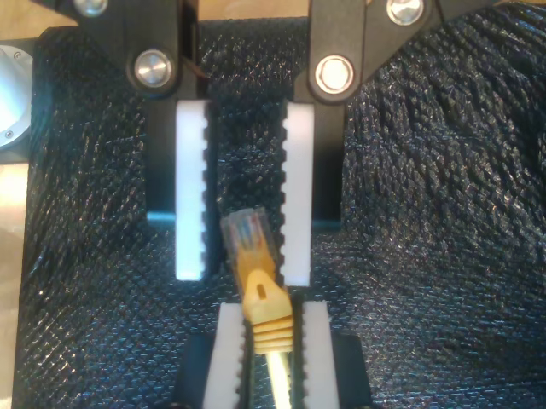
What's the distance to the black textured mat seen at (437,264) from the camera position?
Around 44.4 cm.
